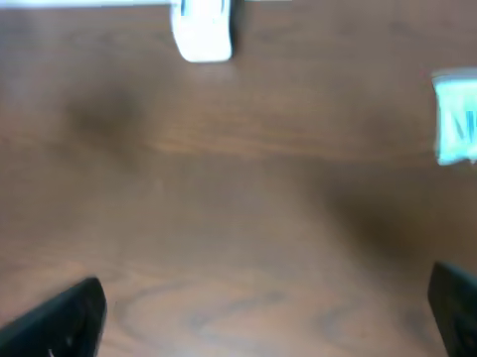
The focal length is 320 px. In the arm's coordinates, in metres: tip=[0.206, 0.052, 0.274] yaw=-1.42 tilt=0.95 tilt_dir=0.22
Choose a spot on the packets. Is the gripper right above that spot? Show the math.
Packets: at (467, 117)
Spot straight below the gripper: (285, 341)
Offset right in the picture: about 0.243 m
Offset up in the picture: about 0.255 m
Picture right, in the arm's axes = (cos(yaw), sin(yaw)) = (cos(-1.42), sin(-1.42)) = (0.150, -0.989)
Picture up, in the arm's axes = (-sin(yaw), cos(yaw)) = (0.989, 0.150)
Move = offset right * picture right + offset up * picture up = 0.243 * (0.150, -0.989) + 0.255 * (0.989, 0.150) = (0.289, -0.202) m
New position = tip + move = (0.206, 0.052) + (0.289, -0.202) = (0.495, -0.150) m
Length of the move = sqrt(0.289^2 + (-0.202)^2) = 0.353 m
Lined up (within 0.02 m)? 0.353 >= 0.02, so no
